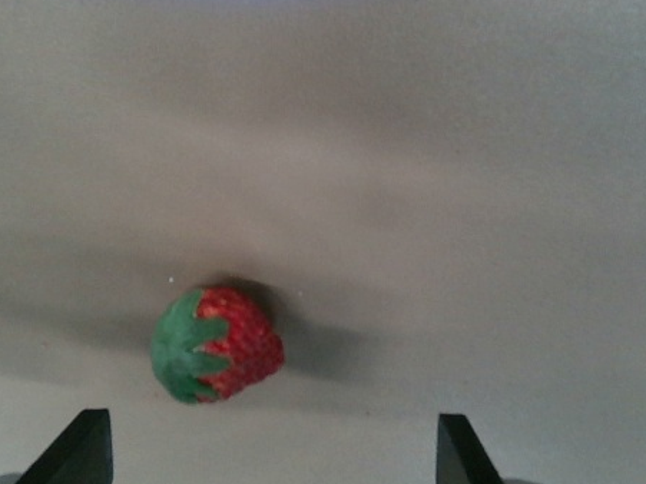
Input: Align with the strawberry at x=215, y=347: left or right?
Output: Left, no doubt.
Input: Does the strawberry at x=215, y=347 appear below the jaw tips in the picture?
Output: No.
